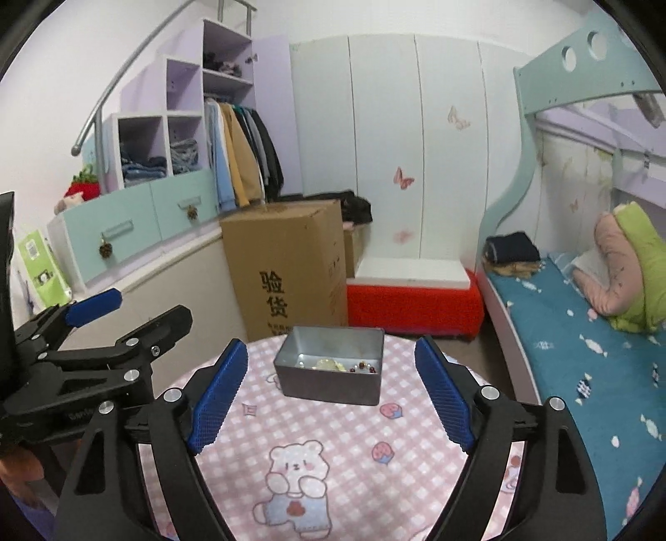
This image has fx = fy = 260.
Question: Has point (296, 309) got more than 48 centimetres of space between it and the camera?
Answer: Yes.

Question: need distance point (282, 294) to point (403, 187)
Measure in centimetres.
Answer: Around 95 centimetres.

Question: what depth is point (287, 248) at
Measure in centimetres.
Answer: Around 96 centimetres.

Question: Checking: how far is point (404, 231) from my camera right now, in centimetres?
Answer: Around 154 centimetres.

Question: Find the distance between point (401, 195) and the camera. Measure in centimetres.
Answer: Around 145 centimetres.

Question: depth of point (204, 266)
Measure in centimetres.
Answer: Around 97 centimetres.

